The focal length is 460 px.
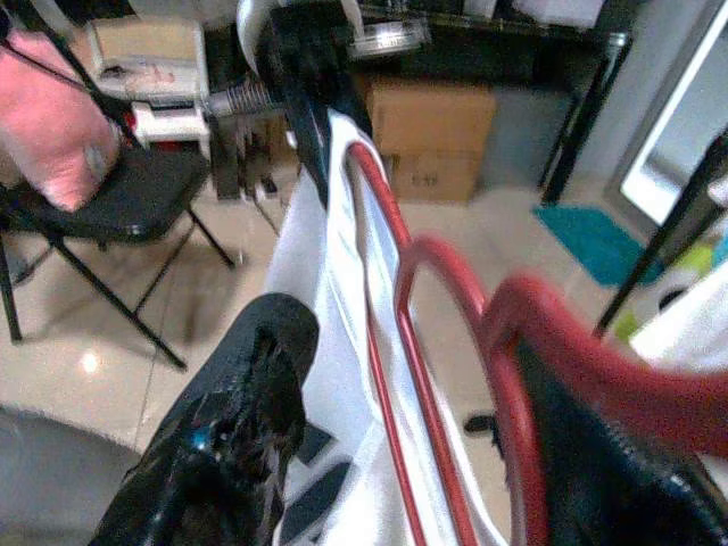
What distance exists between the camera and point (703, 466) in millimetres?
56

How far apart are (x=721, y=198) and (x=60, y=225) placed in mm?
1194

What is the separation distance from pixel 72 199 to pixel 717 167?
3.793 ft

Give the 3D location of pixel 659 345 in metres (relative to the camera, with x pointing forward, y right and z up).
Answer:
(0.593, 0.383, -0.100)

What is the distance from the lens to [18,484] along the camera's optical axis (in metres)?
0.31

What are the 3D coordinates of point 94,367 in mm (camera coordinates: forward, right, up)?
(1067, -625, -234)

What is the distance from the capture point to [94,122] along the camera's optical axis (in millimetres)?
925

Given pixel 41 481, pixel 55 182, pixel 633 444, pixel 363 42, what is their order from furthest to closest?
pixel 55 182 → pixel 41 481 → pixel 363 42 → pixel 633 444

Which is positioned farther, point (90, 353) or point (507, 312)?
point (90, 353)

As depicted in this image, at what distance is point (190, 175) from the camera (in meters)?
1.05

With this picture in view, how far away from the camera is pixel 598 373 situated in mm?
63

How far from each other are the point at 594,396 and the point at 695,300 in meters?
0.63

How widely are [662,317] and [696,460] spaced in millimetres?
639

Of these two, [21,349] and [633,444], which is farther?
[21,349]

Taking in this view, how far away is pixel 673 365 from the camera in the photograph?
58.3 cm

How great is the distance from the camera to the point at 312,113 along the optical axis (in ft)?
0.69

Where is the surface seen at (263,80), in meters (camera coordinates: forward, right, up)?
(0.232, -0.051, 0.095)

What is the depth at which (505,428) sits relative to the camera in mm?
74

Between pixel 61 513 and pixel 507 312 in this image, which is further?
pixel 61 513

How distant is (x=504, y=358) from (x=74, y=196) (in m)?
1.04

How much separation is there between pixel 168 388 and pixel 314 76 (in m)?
1.01

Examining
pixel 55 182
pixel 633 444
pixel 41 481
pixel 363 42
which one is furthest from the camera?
pixel 55 182

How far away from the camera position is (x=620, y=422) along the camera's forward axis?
63 millimetres
